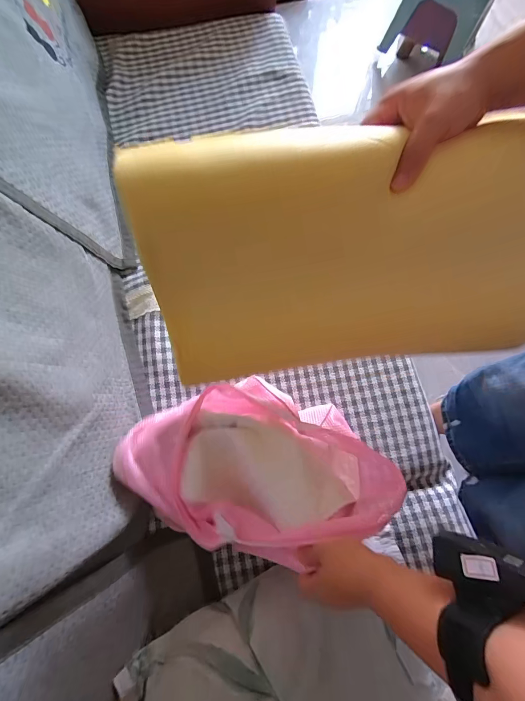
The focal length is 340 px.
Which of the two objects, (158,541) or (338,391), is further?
(338,391)

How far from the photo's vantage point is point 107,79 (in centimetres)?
83.1

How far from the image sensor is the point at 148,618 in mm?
482

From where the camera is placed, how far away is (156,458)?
50.3cm

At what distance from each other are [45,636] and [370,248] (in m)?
0.51

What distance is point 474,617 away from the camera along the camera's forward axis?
24.6 cm

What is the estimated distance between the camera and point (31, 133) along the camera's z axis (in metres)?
0.53

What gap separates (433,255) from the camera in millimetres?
388

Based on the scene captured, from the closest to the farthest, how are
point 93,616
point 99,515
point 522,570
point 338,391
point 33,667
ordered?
point 522,570, point 33,667, point 93,616, point 99,515, point 338,391

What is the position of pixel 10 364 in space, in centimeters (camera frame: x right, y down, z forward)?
(-28.4, 1.6, 38.0)

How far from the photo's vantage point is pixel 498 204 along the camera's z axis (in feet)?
1.16

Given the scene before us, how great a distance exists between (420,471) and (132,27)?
143.7 centimetres

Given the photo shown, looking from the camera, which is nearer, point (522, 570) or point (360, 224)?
point (522, 570)

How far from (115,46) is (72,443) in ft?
3.24

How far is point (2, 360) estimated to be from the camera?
37.4 cm

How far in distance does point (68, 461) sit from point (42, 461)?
39 millimetres

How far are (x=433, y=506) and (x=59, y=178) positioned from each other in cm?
83.5

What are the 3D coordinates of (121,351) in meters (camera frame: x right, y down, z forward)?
(-0.261, 0.001, 0.625)

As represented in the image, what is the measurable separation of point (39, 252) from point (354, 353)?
0.47 m

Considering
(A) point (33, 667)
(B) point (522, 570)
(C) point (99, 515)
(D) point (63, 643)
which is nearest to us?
(B) point (522, 570)

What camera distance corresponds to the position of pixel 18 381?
0.38 m

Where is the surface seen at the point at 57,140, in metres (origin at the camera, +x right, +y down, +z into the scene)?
(-0.350, -0.358, 0.578)

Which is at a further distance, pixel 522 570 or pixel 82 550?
pixel 82 550
